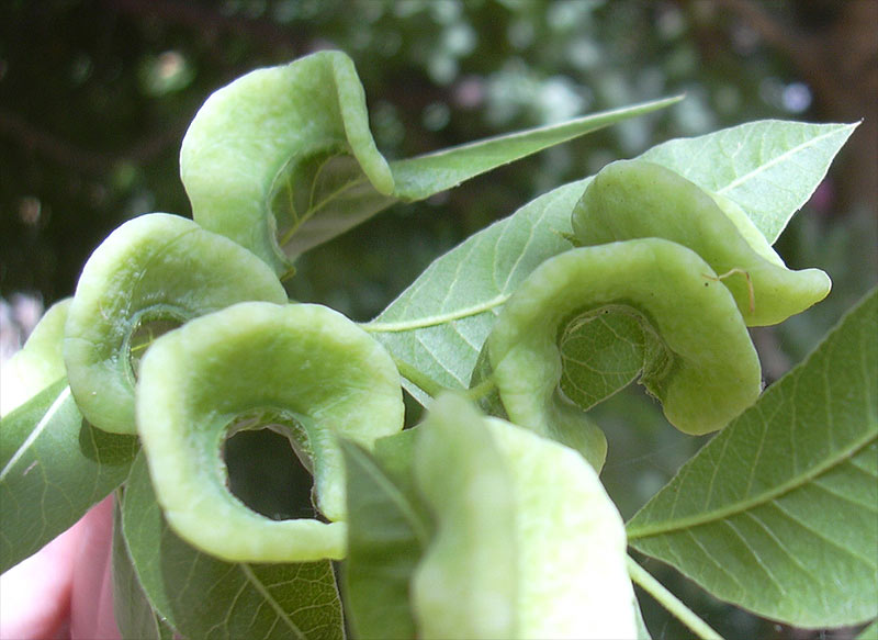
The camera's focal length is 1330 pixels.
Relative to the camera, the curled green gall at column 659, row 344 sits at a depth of 0.132 m.
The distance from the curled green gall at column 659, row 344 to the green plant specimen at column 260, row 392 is 0.040 m.
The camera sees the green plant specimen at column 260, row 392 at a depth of 0.122 m.
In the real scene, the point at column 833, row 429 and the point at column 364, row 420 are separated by 0.043 m, point to point.
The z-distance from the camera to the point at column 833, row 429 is 0.123 m.
